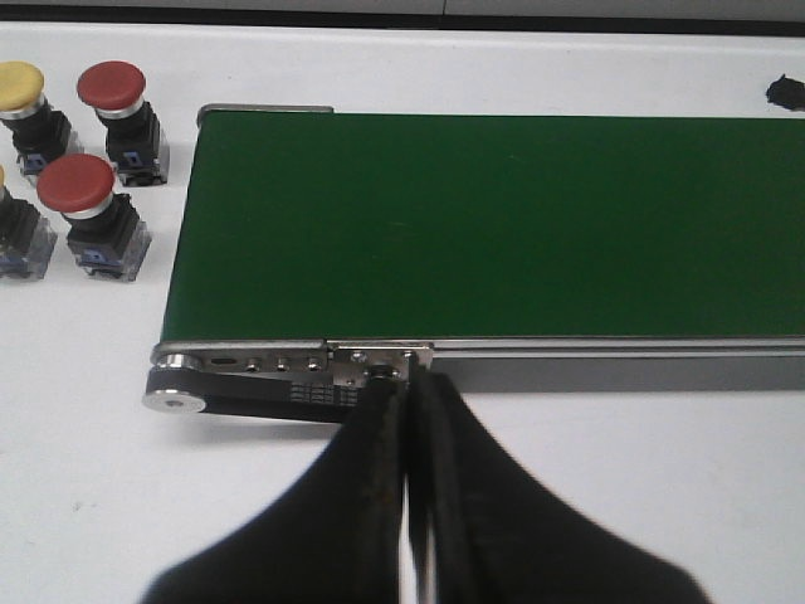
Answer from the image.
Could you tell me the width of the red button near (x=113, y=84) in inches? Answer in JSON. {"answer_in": 1.5}
